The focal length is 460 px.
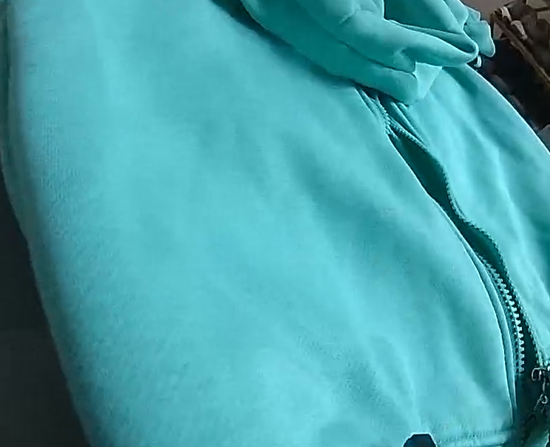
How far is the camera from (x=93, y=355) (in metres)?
0.076

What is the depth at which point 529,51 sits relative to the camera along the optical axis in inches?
48.49

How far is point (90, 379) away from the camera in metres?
0.074

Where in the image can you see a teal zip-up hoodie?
(233, 183)

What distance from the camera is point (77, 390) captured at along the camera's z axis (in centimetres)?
7.4

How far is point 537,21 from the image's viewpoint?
4.040 ft
